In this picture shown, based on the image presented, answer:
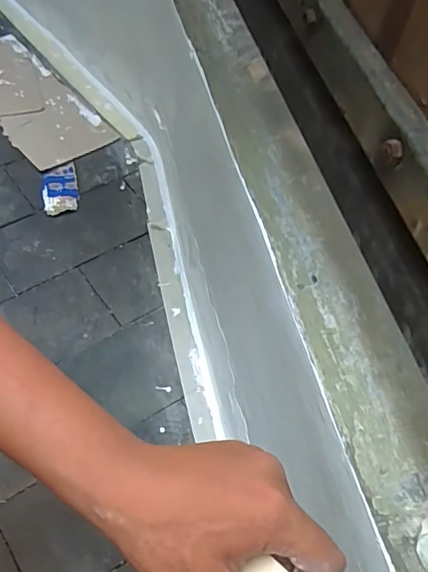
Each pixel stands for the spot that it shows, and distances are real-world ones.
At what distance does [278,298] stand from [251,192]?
0.442 feet

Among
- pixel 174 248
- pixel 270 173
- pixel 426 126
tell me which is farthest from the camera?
pixel 174 248

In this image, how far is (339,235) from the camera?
518 millimetres

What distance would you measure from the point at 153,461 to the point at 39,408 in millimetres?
70

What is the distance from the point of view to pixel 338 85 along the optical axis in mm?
413

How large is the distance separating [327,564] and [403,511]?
15.4cm

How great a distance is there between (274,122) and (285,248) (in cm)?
19.5

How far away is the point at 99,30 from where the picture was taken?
1129mm

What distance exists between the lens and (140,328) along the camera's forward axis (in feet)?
2.60

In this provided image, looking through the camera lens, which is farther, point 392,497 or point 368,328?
point 368,328

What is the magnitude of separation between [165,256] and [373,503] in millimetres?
622

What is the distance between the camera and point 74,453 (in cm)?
24.5

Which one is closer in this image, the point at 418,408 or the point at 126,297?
the point at 418,408

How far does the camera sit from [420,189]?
1.067 ft

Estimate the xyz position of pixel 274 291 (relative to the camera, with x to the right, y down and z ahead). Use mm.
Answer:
(57, 9, 487)

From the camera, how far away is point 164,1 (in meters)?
0.86

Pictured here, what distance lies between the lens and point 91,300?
32.03 inches

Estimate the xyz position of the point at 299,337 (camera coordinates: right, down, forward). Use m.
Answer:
(0.074, 0.048, 0.436)

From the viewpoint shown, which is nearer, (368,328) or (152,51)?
(368,328)

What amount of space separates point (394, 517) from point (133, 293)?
0.58 m

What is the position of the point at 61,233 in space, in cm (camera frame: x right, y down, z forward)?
(-27.6, -9.0, 88.5)

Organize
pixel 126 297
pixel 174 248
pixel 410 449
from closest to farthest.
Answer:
pixel 410 449
pixel 126 297
pixel 174 248

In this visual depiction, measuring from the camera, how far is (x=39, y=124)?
1041mm
